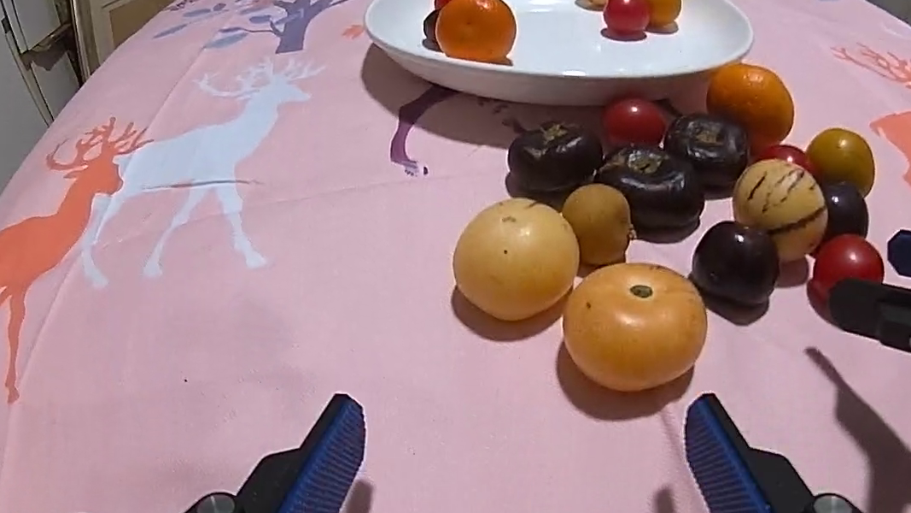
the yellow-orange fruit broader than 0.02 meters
Yes.
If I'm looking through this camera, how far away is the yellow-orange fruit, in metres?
0.145 meters.
